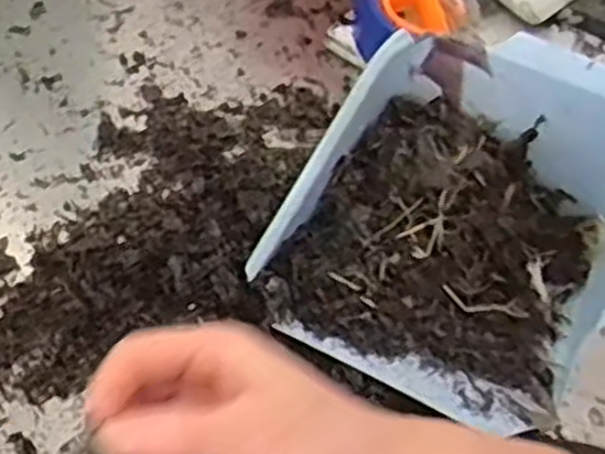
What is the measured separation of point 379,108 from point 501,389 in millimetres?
250

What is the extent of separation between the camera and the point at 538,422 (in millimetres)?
653

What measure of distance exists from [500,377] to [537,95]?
0.746ft

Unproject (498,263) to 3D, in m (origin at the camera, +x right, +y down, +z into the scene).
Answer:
(0.154, 0.029, 0.723)

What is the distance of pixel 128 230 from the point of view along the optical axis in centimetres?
71.5

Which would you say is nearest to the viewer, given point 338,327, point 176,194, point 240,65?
point 338,327

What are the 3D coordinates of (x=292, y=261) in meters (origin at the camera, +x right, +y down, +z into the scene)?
(-0.010, 0.028, 0.704)

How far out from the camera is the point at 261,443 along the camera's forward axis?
0.330 m

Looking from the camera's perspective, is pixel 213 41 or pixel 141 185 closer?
pixel 141 185

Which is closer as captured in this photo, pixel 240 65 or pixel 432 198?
pixel 432 198

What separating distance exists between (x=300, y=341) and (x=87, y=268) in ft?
0.602

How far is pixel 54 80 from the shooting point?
81.5 cm

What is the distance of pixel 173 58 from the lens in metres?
0.857

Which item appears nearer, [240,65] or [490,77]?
[490,77]

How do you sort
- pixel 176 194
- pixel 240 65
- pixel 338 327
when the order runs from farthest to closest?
pixel 240 65
pixel 176 194
pixel 338 327

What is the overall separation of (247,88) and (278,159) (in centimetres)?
10.0

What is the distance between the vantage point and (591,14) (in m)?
0.946

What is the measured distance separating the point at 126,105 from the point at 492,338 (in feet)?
1.293

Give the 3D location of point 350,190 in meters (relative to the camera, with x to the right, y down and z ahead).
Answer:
(0.038, -0.031, 0.725)

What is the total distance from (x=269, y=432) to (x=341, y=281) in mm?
366

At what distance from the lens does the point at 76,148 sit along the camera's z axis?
0.772 m

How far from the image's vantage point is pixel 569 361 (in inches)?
28.02

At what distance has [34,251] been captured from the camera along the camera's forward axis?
0.692 metres
